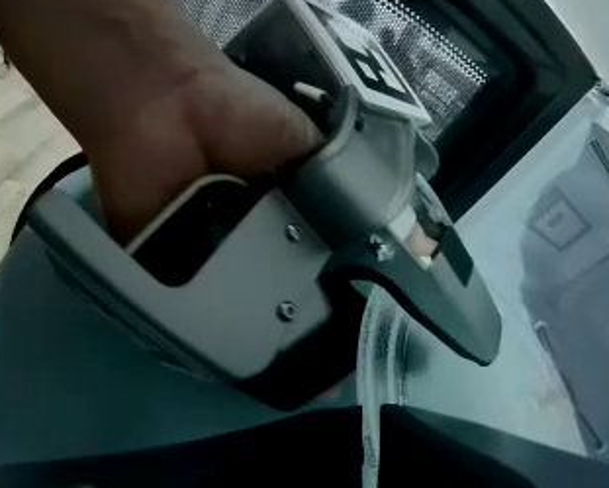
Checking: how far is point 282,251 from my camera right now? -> The depth is 0.099 meters.
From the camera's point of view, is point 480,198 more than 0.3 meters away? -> no
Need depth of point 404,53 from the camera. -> Close to 0.171 meters.
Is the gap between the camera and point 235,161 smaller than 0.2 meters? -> yes
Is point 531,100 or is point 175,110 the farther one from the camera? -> Point 531,100 lies farther out.
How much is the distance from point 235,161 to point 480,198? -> 0.205 meters or so.
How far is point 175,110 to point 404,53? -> 0.153 meters or so.
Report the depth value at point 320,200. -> Depth: 0.098 meters.
